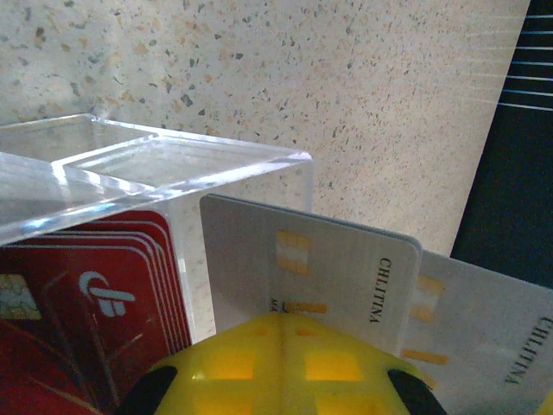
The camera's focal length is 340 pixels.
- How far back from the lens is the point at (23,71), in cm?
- 8.3 cm
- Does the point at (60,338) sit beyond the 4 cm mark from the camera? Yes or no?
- Yes
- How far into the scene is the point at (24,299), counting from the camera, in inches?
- 2.8 in
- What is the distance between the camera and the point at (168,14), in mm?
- 104 mm
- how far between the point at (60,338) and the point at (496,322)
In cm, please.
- 9.5 cm
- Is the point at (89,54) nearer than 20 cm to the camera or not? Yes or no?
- Yes
